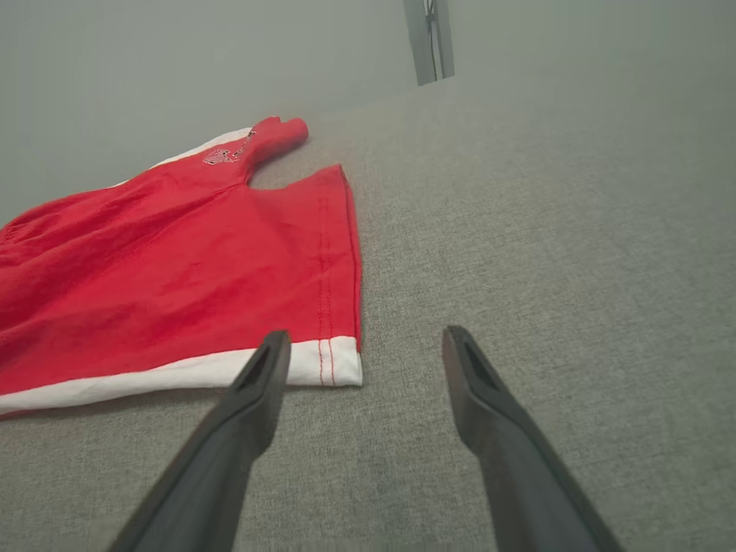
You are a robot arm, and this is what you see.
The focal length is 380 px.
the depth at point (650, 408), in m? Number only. 0.128
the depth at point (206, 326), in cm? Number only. 19.4
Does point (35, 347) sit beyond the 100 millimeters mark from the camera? Yep.
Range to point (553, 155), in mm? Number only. 238
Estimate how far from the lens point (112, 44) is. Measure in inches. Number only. 23.9
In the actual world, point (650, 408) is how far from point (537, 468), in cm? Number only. 9.0
